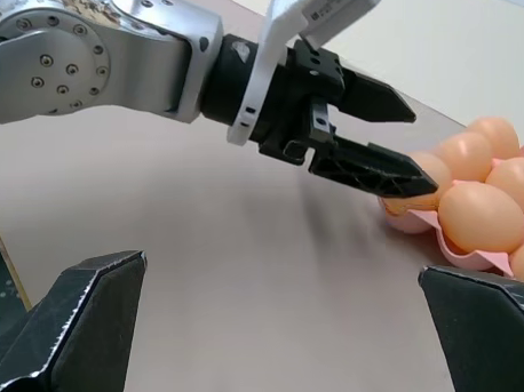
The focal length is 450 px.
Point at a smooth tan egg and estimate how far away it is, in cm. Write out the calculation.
Pixel: (479, 217)
Edges: (481, 183), (481, 249)
Apparent span = 249 − 183 = 66 px
True span ≈ 3.9 cm
Depth = focal length × true span / apparent span = 450 × 3.9 / 66 = 26.6 cm
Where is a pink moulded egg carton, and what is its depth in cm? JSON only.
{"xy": [415, 221], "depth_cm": 28.0}
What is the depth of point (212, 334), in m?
0.239
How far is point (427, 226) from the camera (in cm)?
28.4
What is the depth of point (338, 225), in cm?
30.6
